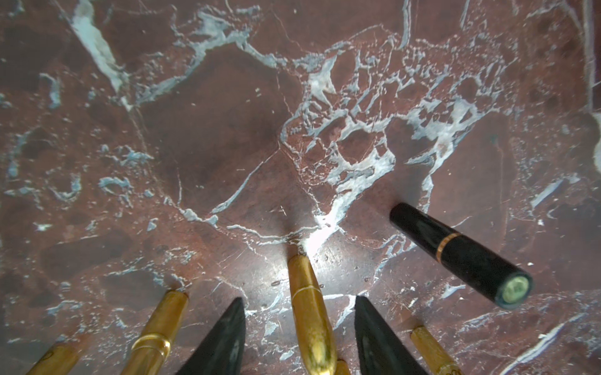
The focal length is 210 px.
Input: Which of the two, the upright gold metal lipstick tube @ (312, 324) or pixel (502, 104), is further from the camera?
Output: pixel (502, 104)
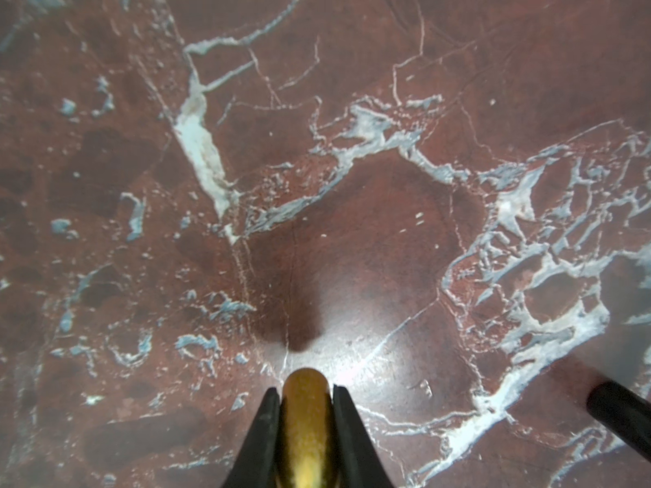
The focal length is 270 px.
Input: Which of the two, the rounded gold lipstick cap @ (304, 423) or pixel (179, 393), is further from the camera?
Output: pixel (179, 393)
